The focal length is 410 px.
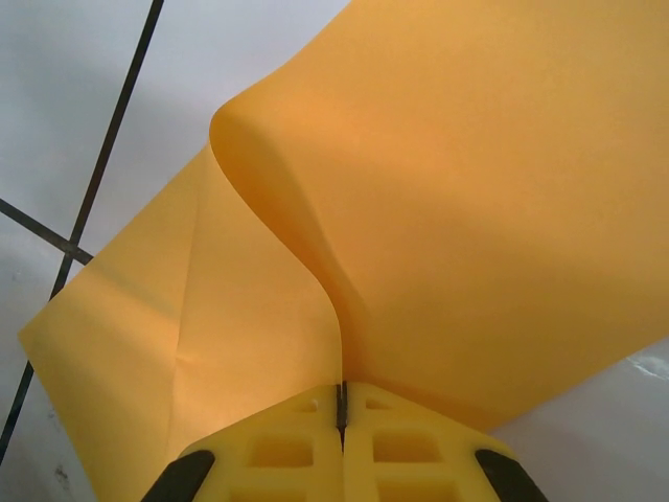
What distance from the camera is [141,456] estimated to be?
11.4cm

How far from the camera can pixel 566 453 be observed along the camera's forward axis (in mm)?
81

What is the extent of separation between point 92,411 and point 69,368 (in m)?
0.01

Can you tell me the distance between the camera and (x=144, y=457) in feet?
0.37

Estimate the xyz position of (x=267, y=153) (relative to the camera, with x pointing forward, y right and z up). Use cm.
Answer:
(10.1, -1.6, 2.5)

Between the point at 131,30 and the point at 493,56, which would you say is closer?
the point at 493,56

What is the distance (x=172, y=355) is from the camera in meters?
0.11

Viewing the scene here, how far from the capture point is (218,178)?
4.14 inches

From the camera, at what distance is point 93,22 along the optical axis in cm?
12.3

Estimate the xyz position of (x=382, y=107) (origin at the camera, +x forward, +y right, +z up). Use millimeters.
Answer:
(92, 11, 33)

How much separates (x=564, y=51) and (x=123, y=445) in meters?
0.15

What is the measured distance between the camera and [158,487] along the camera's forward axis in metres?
0.06

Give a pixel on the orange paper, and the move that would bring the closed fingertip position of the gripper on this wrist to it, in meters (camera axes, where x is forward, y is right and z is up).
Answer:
(470, 209), offset (-0.008, 0.026, 0.044)

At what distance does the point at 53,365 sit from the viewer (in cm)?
12.6

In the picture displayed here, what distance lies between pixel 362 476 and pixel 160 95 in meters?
0.11

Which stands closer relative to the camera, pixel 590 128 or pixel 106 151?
pixel 590 128

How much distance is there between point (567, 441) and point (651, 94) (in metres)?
0.07

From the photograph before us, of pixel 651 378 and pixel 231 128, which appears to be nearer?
pixel 651 378
